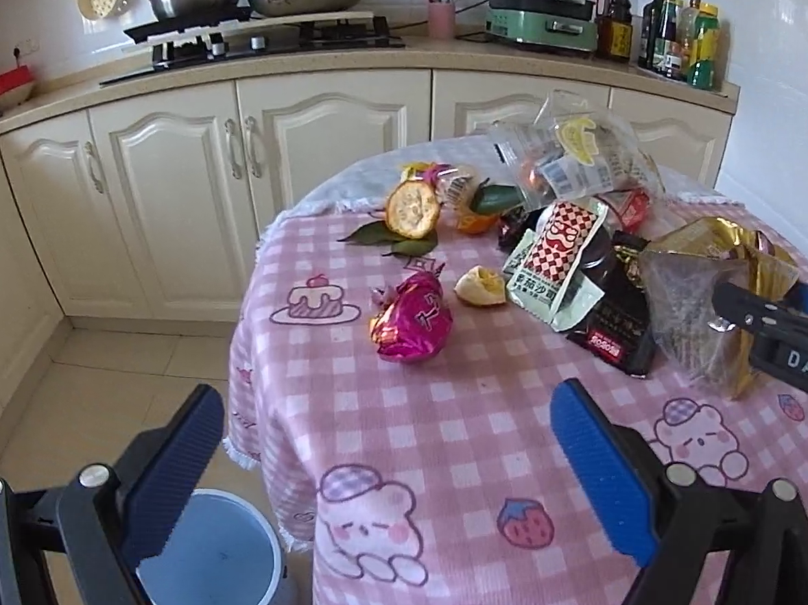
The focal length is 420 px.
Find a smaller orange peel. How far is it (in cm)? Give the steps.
Position in the image: (414, 205)
Edges: (402, 235), (425, 181)
Size in pixels = sqrt((425 - 402)^2 + (235 - 181)^2) = 59 px
True size ≈ 4.5 cm
Depth = focal length * true size / size in pixels = 420 * 4.5 / 59 = 32.0 cm
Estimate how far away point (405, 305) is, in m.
0.213
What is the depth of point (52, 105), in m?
0.759
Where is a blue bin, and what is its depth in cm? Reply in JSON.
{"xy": [219, 577], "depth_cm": 58.9}
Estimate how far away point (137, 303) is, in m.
1.133
